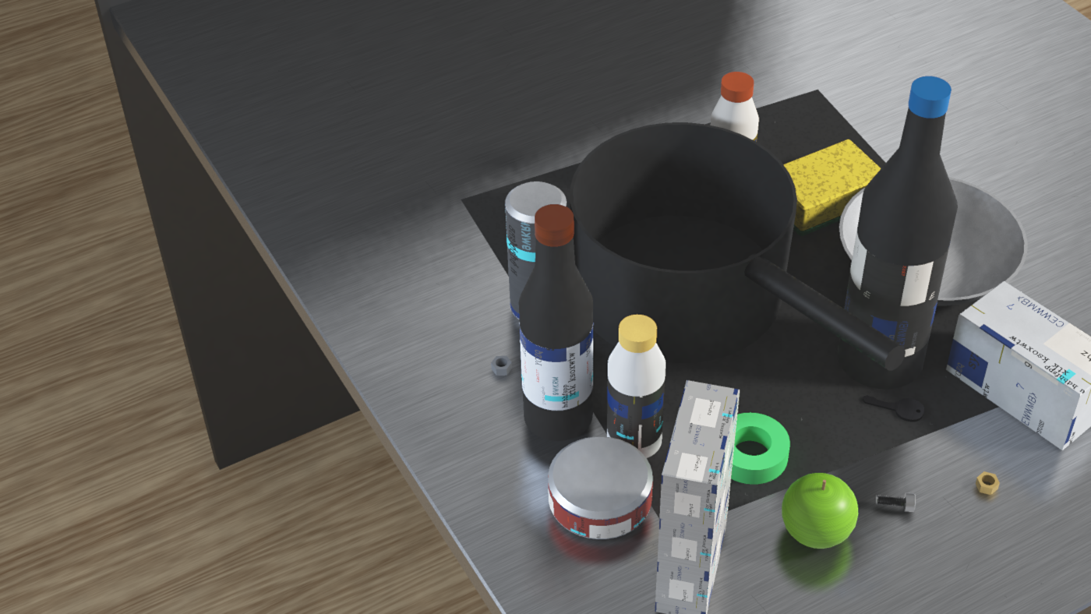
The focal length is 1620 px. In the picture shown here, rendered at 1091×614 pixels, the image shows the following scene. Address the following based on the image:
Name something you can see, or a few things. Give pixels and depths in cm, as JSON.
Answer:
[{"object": "sponge", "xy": [828, 184], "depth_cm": 155.0}, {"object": "box", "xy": [695, 498], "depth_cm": 114.6}]

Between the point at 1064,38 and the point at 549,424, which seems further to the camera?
the point at 1064,38

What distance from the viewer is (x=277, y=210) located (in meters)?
1.594

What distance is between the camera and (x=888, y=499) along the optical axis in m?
1.318

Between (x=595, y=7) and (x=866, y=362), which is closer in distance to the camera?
(x=866, y=362)

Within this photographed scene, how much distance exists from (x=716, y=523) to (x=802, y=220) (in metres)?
0.442

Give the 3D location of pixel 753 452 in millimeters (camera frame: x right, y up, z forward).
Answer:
(176, -123, 1368)

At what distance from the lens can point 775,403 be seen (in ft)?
4.614

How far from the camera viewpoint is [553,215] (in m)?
1.239

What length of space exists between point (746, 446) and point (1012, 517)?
0.224 meters

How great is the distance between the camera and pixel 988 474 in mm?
1336

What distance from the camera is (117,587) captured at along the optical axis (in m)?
2.286

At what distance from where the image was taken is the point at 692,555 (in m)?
1.195

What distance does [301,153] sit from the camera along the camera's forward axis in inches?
65.17

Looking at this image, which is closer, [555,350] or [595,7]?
[555,350]

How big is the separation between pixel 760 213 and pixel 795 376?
0.174m

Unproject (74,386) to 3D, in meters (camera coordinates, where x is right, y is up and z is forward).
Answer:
(-0.744, -0.125, 2.557)

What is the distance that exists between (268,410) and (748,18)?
99.6 centimetres
